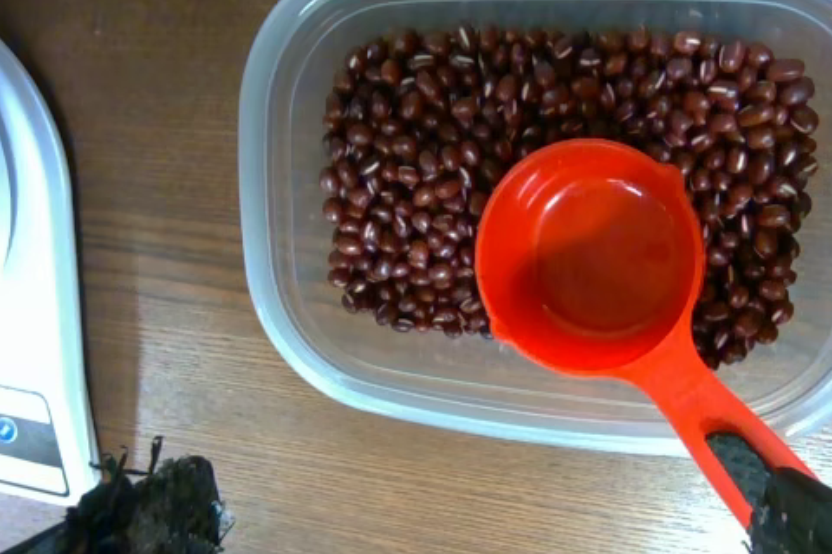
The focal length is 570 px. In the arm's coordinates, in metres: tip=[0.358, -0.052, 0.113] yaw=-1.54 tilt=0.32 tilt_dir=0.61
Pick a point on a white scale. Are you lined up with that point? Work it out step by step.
White scale: at (19, 428)
Where the gripper would land: (554, 328)
Error right in the picture: about -0.239 m
Error up in the picture: about -0.055 m
Picture right, in the arm's axes = (cos(yaw), sin(yaw)) = (cos(-1.54), sin(-1.54)) = (0.031, -1.000)
Picture up, in the arm's axes = (-sin(yaw), cos(yaw)) = (1.000, 0.031)
Move = error right * picture right + error up * picture up = -0.239 * (0.031, -1.000) + (-0.055) * (1.000, 0.031) = (-0.062, 0.237) m
New position = tip + move = (0.358, -0.052) + (-0.062, 0.237) = (0.296, 0.185) m
Length of the move = sqrt((-0.062)^2 + 0.237^2) = 0.245 m
Lined up (within 0.02 m)? 0.245 >= 0.02, so no
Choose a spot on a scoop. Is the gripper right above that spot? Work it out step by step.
Scoop: at (590, 243)
Where the gripper would land: (554, 328)
Error right in the picture: about 0.013 m
Error up in the picture: about 0.037 m
Picture right, in the arm's axes = (cos(yaw), sin(yaw)) = (cos(-1.54), sin(-1.54)) = (0.031, -1.000)
Picture up, in the arm's axes = (-sin(yaw), cos(yaw)) = (1.000, 0.031)
Move = error right * picture right + error up * picture up = 0.013 * (0.031, -1.000) + 0.037 * (1.000, 0.031) = (0.037, -0.012) m
New position = tip + move = (0.358, -0.052) + (0.037, -0.012) = (0.395, -0.064) m
Length of the move = sqrt(0.037^2 + (-0.012)^2) = 0.039 m
Lined up (within 0.02 m)? 0.039 >= 0.02, so no
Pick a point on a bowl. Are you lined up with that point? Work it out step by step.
Bowl: at (373, 7)
Where the gripper would land: (554, 328)
Error right in the picture: about -0.041 m
Error up in the picture: about 0.096 m
Picture right, in the arm's axes = (cos(yaw), sin(yaw)) = (cos(-1.54), sin(-1.54)) = (0.031, -1.000)
Picture up, in the arm's axes = (-sin(yaw), cos(yaw)) = (1.000, 0.031)
Move = error right * picture right + error up * picture up = -0.041 * (0.031, -1.000) + 0.096 * (1.000, 0.031) = (0.095, 0.044) m
New position = tip + move = (0.358, -0.052) + (0.095, 0.044) = (0.453, -0.008) m
Length of the move = sqrt(0.095^2 + 0.044^2) = 0.105 m
Lined up (within 0.02 m)? 0.105 >= 0.02, so no
